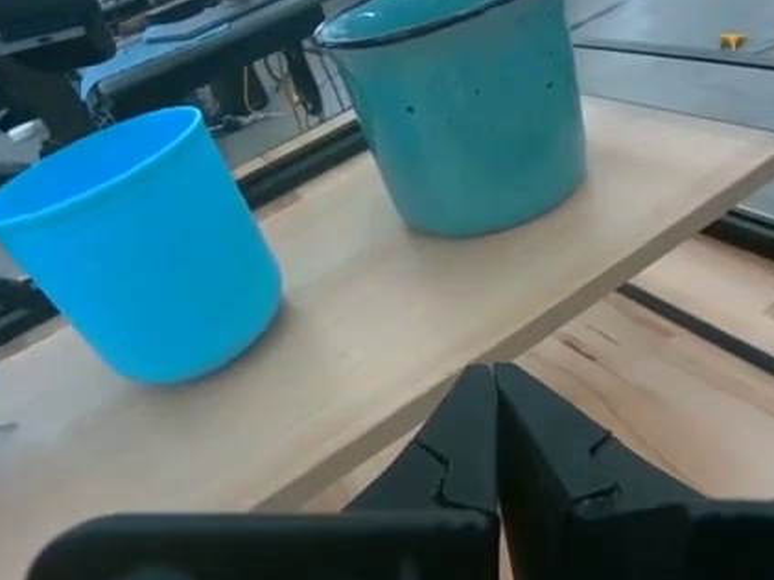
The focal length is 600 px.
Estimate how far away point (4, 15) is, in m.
0.236
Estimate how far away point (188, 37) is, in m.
1.076
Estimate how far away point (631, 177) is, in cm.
27.2
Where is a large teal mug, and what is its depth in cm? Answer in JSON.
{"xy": [452, 50], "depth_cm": 21.5}
